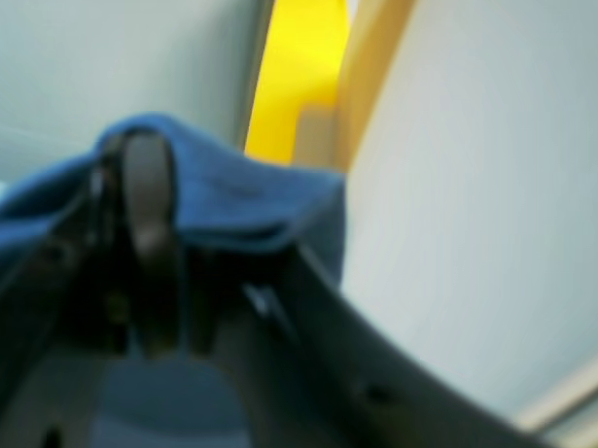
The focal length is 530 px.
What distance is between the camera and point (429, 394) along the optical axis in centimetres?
6.4

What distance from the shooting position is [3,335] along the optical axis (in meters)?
0.062

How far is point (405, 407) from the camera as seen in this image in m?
0.061

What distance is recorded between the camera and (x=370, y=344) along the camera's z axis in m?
0.069

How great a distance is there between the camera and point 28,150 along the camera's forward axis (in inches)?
22.26
